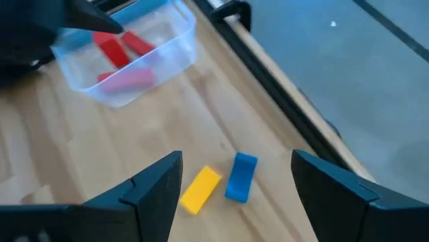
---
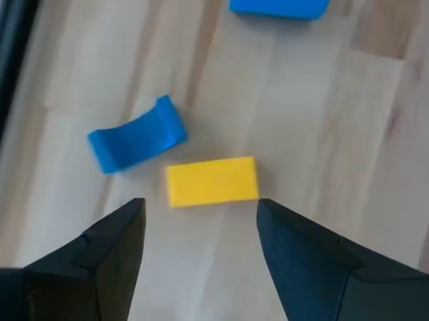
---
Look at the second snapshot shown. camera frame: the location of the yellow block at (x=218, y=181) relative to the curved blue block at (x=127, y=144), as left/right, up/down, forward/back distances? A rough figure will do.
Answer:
right: 0.06 metres; down: 0.03 metres; back: 0.01 metres
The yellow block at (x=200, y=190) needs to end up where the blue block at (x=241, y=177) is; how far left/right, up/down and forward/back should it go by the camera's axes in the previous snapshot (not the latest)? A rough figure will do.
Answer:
right: 0.06 metres; up: 0.02 metres; forward: 0.01 metres
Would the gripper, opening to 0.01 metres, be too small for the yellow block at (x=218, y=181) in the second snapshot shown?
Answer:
yes
